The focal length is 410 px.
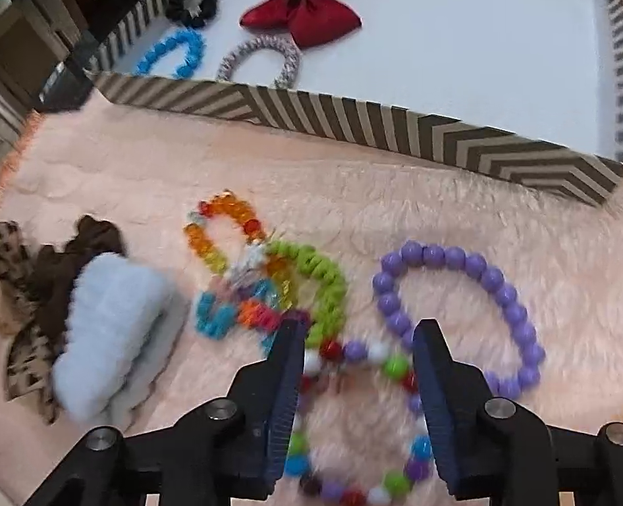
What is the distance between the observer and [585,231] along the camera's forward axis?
0.150 meters

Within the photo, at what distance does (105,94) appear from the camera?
9.89 inches

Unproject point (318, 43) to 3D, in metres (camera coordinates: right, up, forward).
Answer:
(0.002, 0.127, 0.225)

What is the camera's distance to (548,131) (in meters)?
0.169

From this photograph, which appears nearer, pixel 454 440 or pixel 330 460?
pixel 454 440

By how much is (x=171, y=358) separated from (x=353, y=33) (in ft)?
0.692

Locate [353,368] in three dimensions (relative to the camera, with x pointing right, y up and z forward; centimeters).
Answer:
(1.6, -4.6, 15.7)

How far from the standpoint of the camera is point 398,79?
20.2 centimetres

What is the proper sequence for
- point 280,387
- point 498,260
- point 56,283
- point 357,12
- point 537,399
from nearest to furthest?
1. point 280,387
2. point 537,399
3. point 498,260
4. point 56,283
5. point 357,12

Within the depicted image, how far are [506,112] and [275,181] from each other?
0.401 ft

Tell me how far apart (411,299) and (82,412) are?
149 millimetres

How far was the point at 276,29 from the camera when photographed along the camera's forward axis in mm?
241

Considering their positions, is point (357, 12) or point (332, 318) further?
point (357, 12)

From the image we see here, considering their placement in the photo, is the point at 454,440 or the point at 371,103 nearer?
the point at 454,440

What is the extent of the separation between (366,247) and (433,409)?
93 millimetres

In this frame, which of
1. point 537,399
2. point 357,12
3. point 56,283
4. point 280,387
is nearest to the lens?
point 280,387

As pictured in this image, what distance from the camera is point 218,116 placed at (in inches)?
8.69

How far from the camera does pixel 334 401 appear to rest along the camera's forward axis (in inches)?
6.08

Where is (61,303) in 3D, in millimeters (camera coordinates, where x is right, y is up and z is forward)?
(-135, -29, 188)

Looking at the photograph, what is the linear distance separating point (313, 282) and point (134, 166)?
5.58 inches

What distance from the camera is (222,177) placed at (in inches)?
8.20

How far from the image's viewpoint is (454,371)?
97 millimetres

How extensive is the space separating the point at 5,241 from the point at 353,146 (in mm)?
226
